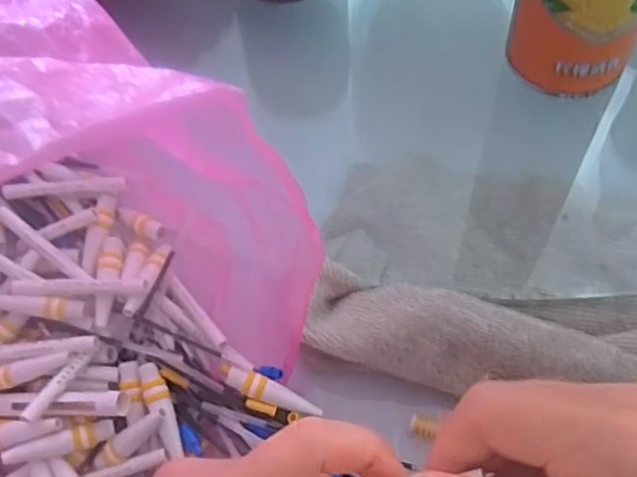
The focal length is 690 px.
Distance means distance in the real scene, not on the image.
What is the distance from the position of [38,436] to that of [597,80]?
318mm

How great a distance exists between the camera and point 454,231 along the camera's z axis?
0.340 m

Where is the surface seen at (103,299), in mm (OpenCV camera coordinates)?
(-98, 28, 313)

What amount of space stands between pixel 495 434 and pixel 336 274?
0.127 metres

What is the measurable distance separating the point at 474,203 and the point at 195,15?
221mm

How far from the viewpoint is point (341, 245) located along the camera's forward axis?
0.338 metres

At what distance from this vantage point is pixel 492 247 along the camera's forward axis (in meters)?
0.338

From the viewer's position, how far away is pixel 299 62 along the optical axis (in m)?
0.503

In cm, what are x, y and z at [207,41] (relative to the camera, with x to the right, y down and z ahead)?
(-7.4, -13.2, 46.4)

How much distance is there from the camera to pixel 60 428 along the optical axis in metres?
0.294

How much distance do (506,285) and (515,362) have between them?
0.153 feet

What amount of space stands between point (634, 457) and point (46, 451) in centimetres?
23.2

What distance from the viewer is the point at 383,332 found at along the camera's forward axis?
0.293 meters

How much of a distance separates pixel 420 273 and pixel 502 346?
6.1 cm

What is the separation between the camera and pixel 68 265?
1.053 feet

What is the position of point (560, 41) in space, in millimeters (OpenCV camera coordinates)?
(120, -98, 343)

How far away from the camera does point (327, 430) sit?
8.27 inches

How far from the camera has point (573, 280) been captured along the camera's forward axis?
12.88 inches

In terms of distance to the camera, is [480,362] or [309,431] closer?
[309,431]
